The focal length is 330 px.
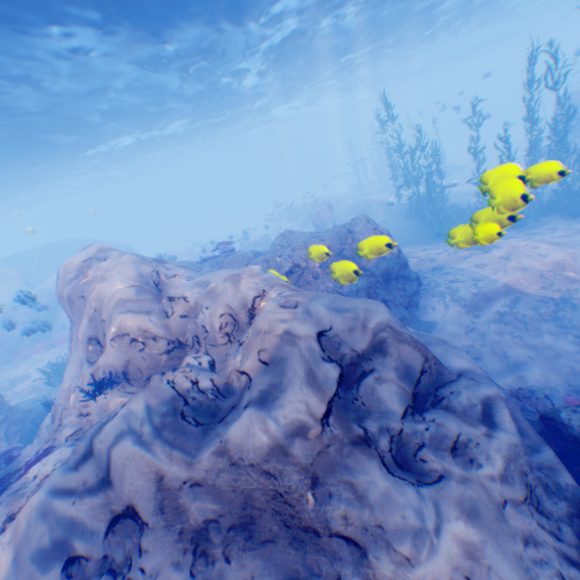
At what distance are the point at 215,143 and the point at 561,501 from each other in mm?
52258

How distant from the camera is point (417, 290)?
11.2 meters

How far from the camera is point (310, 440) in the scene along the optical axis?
3.94 meters

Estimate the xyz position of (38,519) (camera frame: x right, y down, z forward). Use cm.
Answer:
(-329, 298, 423)

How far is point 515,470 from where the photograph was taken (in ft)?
13.5

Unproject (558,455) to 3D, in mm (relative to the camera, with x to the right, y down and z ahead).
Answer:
(4302, 2661, 5473)

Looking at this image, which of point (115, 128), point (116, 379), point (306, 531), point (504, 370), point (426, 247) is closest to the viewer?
point (306, 531)

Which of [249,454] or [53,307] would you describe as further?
[53,307]

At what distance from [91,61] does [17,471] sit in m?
15.4

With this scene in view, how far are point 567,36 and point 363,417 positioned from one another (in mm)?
97847

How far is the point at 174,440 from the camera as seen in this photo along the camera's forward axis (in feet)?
13.8

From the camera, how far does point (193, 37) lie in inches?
570

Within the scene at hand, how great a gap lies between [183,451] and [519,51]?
89952 mm

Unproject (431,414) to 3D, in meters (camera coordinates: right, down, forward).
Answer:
(1.93, 1.70, 4.60)

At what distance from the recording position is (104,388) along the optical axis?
6367 mm

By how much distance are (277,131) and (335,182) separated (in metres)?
19.4

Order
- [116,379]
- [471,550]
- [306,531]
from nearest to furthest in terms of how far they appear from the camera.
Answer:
[471,550], [306,531], [116,379]

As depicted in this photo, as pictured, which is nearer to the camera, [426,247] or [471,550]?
[471,550]

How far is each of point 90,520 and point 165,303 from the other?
13.4 ft

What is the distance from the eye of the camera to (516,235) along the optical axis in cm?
1505

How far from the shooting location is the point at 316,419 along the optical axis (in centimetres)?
408

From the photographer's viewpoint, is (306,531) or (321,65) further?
(321,65)

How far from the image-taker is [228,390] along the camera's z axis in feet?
16.4
